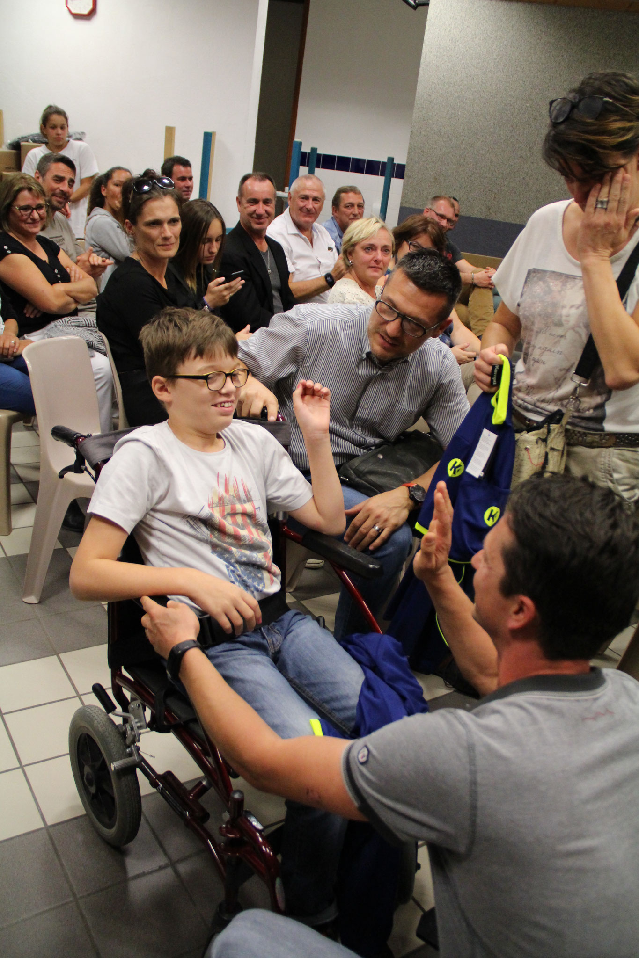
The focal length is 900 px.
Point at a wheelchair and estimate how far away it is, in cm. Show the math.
Position in the image: (174, 714)
Edge pixels: (128, 431), (213, 929)
Size in the image = sqrt((213 - 128)**2 + (929 - 431)**2) = 505 px
Actual size ~ 92.8 cm
Distance from the camera = focal length * actual size / size in the image = 900 * 92.8 / 505 = 165.4 cm
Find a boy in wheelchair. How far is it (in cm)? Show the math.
Position in the image: (228, 553)
Edge pixels: (161, 313), (334, 912)
Size in the image = sqrt((334 - 161)**2 + (912 - 313)**2) = 623 px
Actual size ~ 114.4 cm
Distance from the camera = focal length * actual size / size in the image = 900 * 114.4 / 623 = 165.3 cm
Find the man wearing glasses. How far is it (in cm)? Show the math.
Position in the image: (367, 395)
Edge pixels: (358, 628), (407, 255)
Size in the image = sqrt((407 - 358)**2 + (628 - 255)**2) = 376 px
Actual size ~ 92.8 cm
Distance from the camera = focal length * actual size / size in the image = 900 * 92.8 / 376 = 222.1 cm
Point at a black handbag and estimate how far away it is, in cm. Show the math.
Position in the image: (391, 464)
Edge pixels: (342, 482), (439, 445)
Size in the image = sqrt((439 - 342)**2 + (482 - 445)**2) = 104 px
Actual size ~ 26.1 cm
Distance from the camera = focal length * actual size / size in the image = 900 * 26.1 / 104 = 225.9 cm
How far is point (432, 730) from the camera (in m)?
1.118
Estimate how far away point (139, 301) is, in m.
2.697
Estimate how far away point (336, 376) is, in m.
2.236
